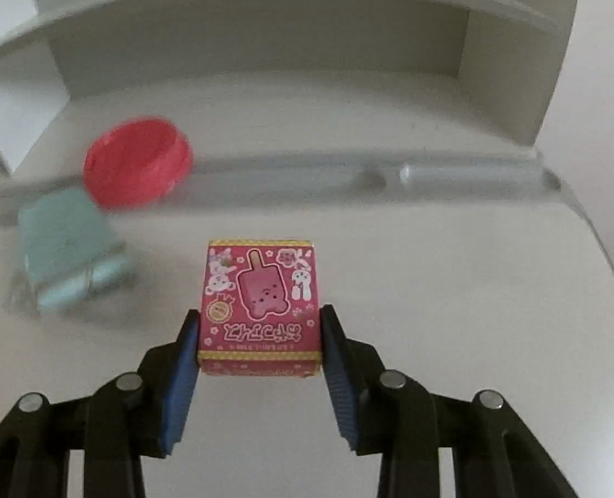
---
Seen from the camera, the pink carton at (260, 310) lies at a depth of 0.111 metres.
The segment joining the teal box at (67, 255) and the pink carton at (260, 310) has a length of 0.118 metres.
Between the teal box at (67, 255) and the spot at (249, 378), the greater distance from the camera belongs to the teal box at (67, 255).
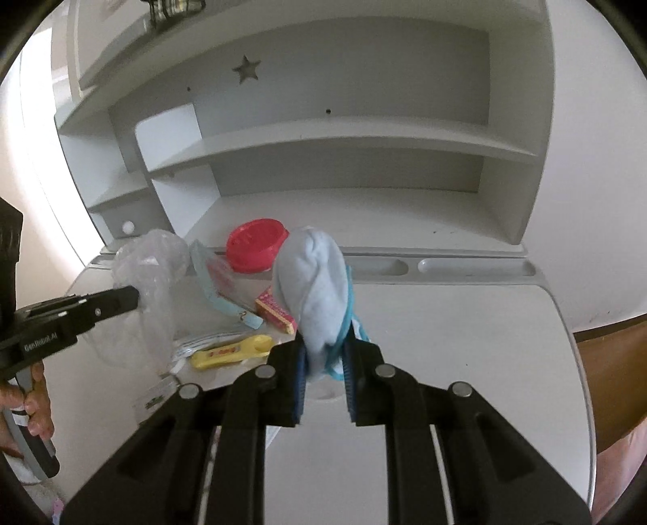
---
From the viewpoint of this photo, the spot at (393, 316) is 0.197 metres away.
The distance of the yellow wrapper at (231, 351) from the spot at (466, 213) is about 0.324 metres.
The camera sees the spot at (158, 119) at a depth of 0.254 metres.
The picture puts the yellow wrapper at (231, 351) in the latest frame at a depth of 0.177 metres.
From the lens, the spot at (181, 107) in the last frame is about 0.299 metres away.
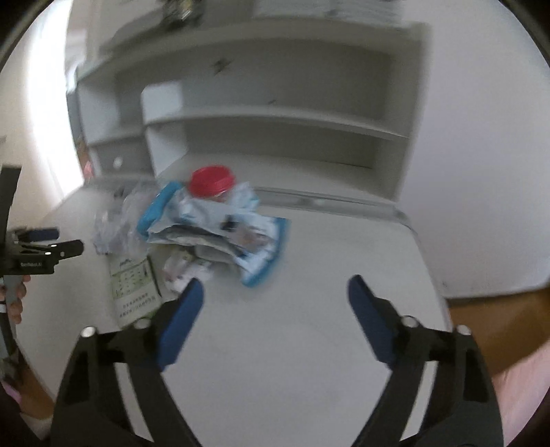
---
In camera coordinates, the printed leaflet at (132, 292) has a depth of 0.185 metres.
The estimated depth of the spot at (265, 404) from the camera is 0.123 metres.
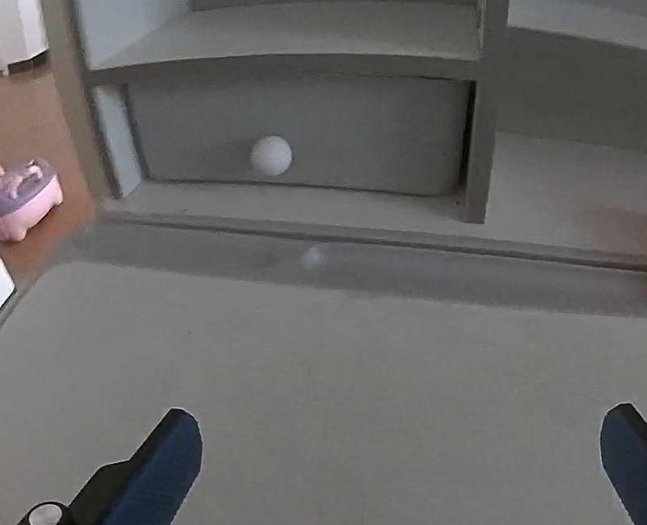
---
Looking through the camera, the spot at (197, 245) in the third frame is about 0.207 metres away.
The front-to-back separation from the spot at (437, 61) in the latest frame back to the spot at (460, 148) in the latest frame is 0.038 metres.
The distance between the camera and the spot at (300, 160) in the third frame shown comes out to 0.485 metres.
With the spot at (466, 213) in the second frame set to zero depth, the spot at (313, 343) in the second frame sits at -0.206 metres.
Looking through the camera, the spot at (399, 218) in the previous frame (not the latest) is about 0.323 metres away.
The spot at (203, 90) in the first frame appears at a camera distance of 0.263 metres.
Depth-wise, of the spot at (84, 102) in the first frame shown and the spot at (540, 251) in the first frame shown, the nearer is the spot at (540, 251) in the first frame shown.
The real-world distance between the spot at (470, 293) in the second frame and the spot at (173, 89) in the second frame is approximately 0.543 metres.
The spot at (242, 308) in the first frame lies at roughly 0.110 metres from the camera.
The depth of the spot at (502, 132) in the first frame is 0.219 metres.
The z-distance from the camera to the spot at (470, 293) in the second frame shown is 0.199 metres.
